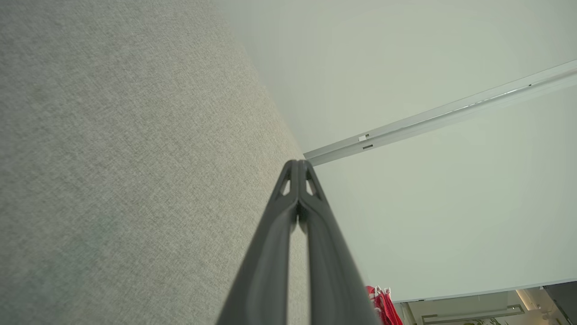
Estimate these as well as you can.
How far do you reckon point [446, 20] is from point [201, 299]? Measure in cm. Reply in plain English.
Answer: Point [201, 299] lies at a distance from point [446, 20] of about 75.4 centimeters.
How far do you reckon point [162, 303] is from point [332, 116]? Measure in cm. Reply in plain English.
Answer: Point [332, 116] lies at a distance from point [162, 303] of about 67.9 centimeters.
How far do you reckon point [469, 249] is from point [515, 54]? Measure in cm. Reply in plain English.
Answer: Point [515, 54] lies at a distance from point [469, 249] of about 79.5 centimeters.
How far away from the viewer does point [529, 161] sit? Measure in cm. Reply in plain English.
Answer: Point [529, 161] has a depth from the camera of 69.0 centimeters.
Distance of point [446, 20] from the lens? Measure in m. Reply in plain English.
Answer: From where the picture was taken, point [446, 20] is about 0.543 meters away.
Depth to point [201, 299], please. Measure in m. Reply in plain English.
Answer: In this image, the depth of point [201, 299] is roughly 0.164 meters.
